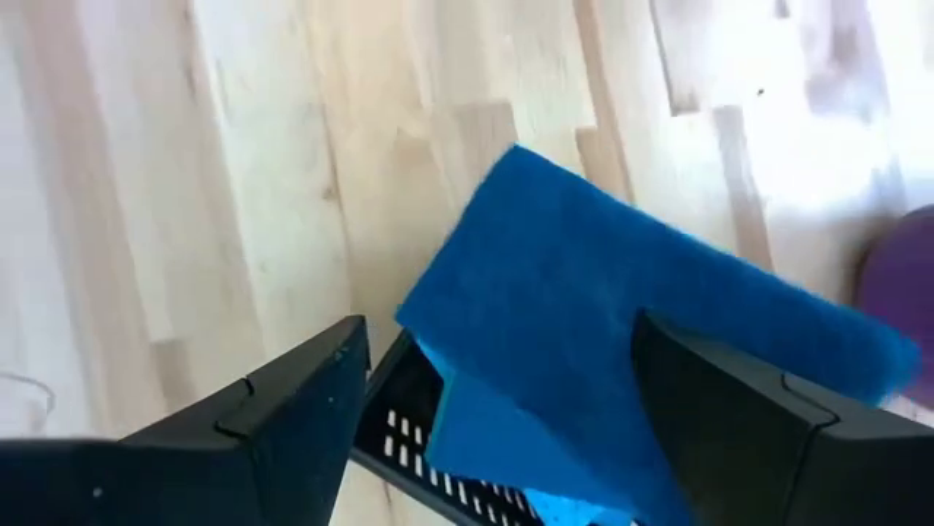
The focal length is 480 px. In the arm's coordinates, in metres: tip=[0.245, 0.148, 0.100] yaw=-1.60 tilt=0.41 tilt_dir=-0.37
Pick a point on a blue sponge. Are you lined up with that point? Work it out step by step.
Blue sponge: pixel (622, 336)
Going straight down, the gripper lands at: (512, 344)
Error right in the image ≈ 0.022 m
Error up in the image ≈ 0.004 m
Image right, in the arm's axes = (cos(yaw), sin(yaw)) = (cos(-1.60), sin(-1.60)) = (-0.029, -1.000)
Image up, in the arm's axes = (-sin(yaw), cos(yaw)) = (1.000, -0.029)
Move = error right · image right + error up · image up = 0.022 · (-0.029, -1.000) + 0.004 · (1.000, -0.029) = (0.003, -0.022) m
New position = tip + move = (0.245, 0.148) + (0.003, -0.022) = (0.248, 0.126) m
Length of the move = √(0.003² + (-0.022)²) = 0.022 m
Lined up (within 0.02 m)? 0.022 ≥ 0.02, so no
